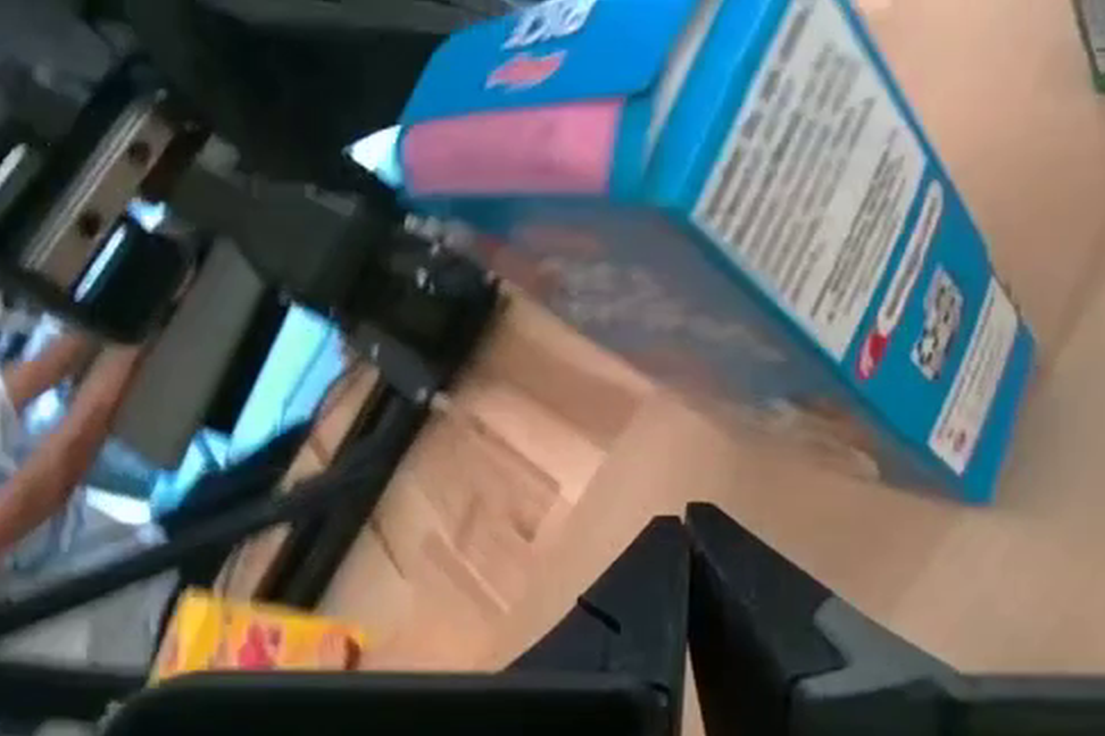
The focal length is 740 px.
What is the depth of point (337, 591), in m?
0.598
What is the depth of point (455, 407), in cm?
58.7
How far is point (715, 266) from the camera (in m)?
0.098
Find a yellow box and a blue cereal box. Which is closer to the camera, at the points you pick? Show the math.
Yellow box: at (228, 634), depth: about 47.6 cm
Blue cereal box: at (674, 141), depth: about 9.0 cm
Comparison: 9.0 < 47.6
Answer: blue cereal box
